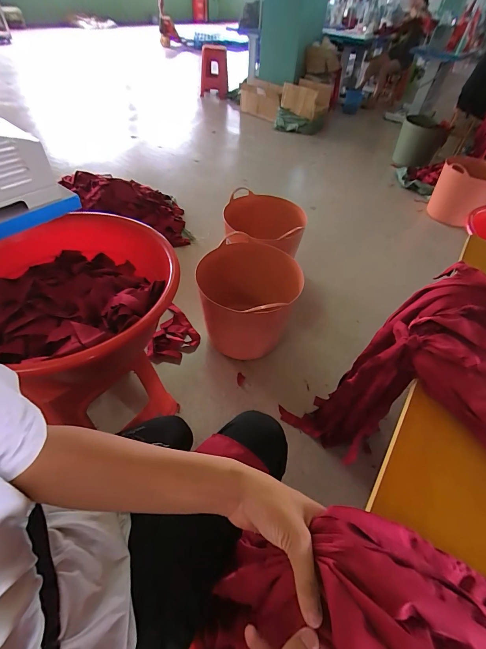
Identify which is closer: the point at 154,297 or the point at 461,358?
the point at 461,358

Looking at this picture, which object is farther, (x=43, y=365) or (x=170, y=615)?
(x=43, y=365)

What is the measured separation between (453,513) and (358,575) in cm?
22.9

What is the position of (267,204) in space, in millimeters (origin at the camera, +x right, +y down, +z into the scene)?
(130, -645, 1611)

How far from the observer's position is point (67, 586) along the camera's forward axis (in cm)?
34.2

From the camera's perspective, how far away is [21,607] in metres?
0.26

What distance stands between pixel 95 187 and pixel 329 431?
1.88 meters

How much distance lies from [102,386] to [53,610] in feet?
1.60

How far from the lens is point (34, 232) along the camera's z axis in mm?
836

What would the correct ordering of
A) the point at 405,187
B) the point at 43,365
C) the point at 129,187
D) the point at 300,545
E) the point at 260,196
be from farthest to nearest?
1. the point at 405,187
2. the point at 129,187
3. the point at 260,196
4. the point at 43,365
5. the point at 300,545

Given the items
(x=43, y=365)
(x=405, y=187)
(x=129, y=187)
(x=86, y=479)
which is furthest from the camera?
(x=405, y=187)

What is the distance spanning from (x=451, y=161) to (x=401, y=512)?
2.36 m

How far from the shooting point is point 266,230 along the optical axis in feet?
5.64

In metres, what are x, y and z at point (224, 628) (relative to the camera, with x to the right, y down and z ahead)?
(-0.024, 0.393, 0.388)

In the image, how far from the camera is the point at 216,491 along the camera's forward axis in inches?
11.93

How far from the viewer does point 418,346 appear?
1.542ft

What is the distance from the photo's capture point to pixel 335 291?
1692mm

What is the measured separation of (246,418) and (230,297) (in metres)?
0.73

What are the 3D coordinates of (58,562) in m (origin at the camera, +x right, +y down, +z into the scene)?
(-0.217, 0.278, 0.351)

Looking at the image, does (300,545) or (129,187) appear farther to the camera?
(129,187)

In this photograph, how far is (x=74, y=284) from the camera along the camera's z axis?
743 millimetres

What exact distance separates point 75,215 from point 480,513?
1.09 metres

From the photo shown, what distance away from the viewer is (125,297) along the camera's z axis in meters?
0.65
